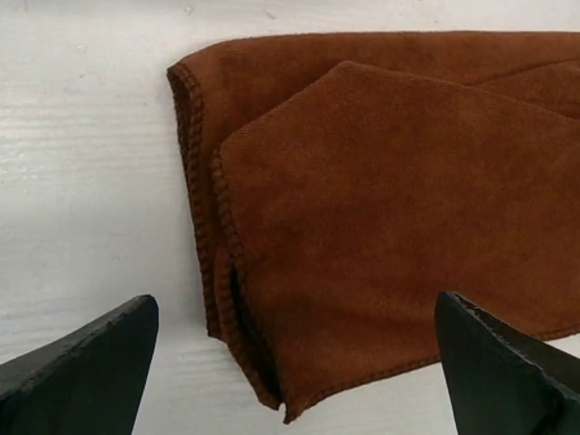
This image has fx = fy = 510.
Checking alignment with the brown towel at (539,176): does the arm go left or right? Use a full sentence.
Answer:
From the hand's current position, the brown towel at (539,176) is to the right.
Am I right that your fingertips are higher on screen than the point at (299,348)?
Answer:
Yes.
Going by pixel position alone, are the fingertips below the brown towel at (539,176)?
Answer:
Yes.
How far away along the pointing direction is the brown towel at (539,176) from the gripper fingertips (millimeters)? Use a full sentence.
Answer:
For the fingertips to be even with the brown towel at (539,176), the arm must advance 103 millimetres.
